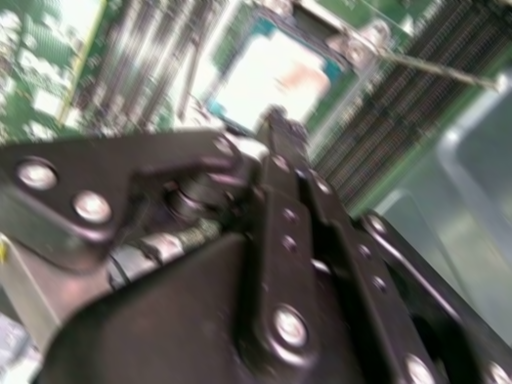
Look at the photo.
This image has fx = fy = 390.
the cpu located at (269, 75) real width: 4 cm
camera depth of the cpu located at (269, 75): 18 cm
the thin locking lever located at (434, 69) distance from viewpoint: 14 cm
